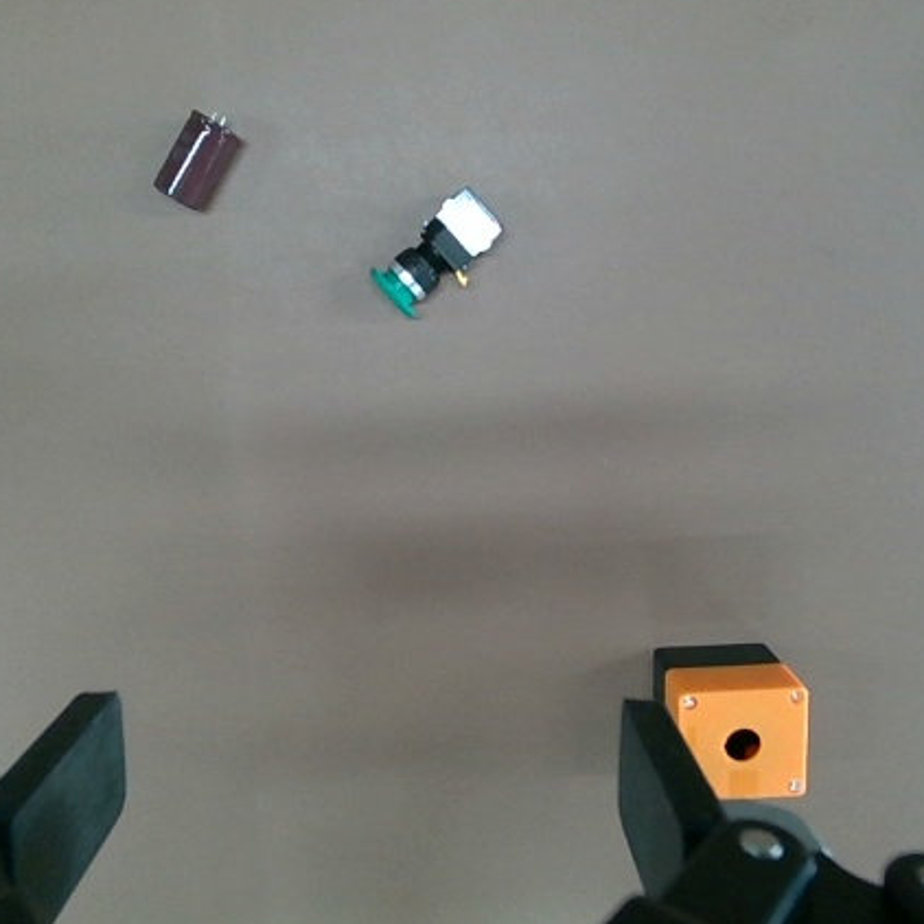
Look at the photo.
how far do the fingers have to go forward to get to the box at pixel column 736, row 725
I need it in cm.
31.8cm from the fingertips.
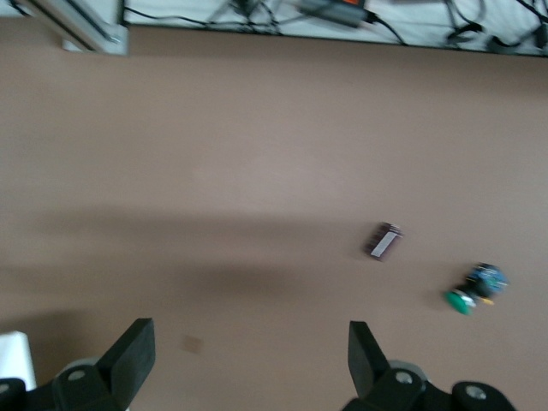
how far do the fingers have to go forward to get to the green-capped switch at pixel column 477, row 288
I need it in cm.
29.4cm from the fingertips.
